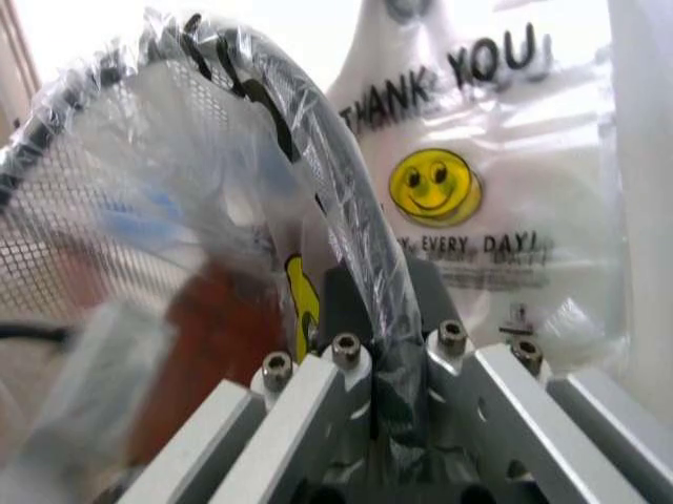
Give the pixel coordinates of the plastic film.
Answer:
(159,127)

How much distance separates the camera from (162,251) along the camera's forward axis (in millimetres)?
189

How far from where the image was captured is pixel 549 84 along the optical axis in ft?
0.982

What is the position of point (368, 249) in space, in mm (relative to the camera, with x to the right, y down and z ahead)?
(10, -1, 101)

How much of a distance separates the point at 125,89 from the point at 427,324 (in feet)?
0.458

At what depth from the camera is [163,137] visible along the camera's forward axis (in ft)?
0.505

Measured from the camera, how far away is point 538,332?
13.71 inches

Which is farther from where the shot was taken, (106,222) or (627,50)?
(627,50)

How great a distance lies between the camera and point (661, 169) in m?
0.323

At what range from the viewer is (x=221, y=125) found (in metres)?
0.145

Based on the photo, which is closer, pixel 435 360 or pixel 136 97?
pixel 435 360

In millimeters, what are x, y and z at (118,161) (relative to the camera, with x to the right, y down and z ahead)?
(-102, -33, 161)

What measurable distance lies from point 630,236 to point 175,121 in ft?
1.389

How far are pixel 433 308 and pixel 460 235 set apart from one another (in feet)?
0.984

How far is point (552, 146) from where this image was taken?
1.006 ft

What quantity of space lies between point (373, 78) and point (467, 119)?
115 mm

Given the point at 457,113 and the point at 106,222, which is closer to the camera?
the point at 106,222

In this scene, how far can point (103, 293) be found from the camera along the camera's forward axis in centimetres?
18.6
